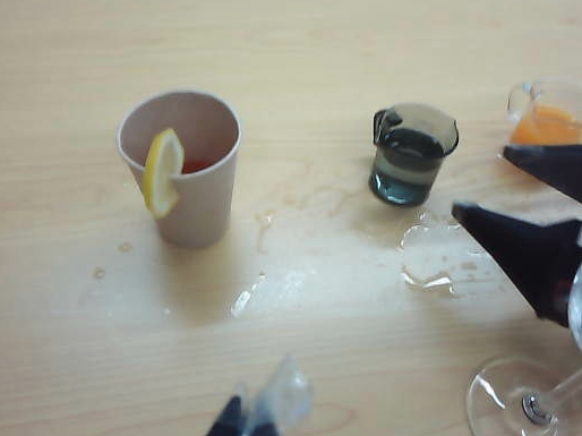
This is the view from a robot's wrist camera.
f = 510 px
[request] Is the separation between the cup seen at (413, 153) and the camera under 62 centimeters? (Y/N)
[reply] Y
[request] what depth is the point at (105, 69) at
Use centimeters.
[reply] 48.4 centimeters
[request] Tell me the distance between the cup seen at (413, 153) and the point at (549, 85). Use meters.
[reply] 0.162 meters
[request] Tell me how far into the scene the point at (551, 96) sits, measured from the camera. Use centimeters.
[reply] 44.5 centimeters
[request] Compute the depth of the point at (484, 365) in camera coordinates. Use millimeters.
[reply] 332 millimeters
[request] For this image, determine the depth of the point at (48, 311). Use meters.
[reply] 0.335 meters
